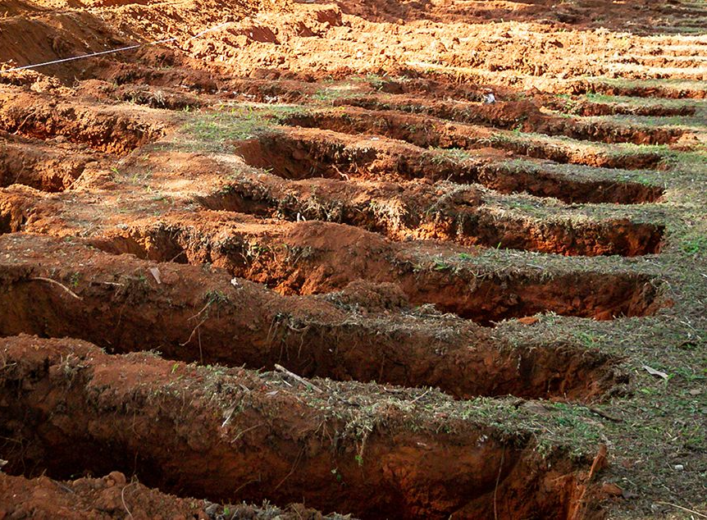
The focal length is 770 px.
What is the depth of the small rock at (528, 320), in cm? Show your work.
Edges: (517, 321), (539, 319)
Actual size ≈ 14.8 cm
Apparent size = √((539 − 517)² + (321 − 319)²) = 22 px
Distance from the camera = focal length × actual size / apparent size = 770 × 14.8 / 22 = 518.0 cm
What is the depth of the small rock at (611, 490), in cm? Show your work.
Edges: (601, 488), (623, 492)
Actual size ≈ 10.1 cm
Apparent size = √((623 − 601)² + (492 − 488)²) = 22 px
Distance from the camera = focal length × actual size / apparent size = 770 × 10.1 / 22 = 353.5 cm
